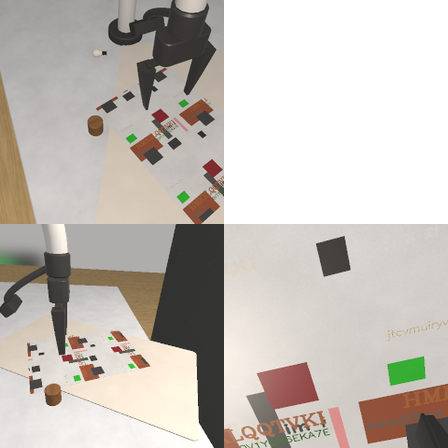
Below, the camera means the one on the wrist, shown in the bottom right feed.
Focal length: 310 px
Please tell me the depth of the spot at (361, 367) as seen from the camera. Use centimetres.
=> 16.4 cm
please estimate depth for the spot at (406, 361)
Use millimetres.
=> 164 mm
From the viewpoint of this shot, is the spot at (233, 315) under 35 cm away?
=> yes
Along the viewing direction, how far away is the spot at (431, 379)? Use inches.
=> 6.8 in
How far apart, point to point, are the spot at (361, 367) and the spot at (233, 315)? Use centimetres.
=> 6.9 cm
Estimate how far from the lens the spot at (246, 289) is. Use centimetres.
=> 13.7 cm
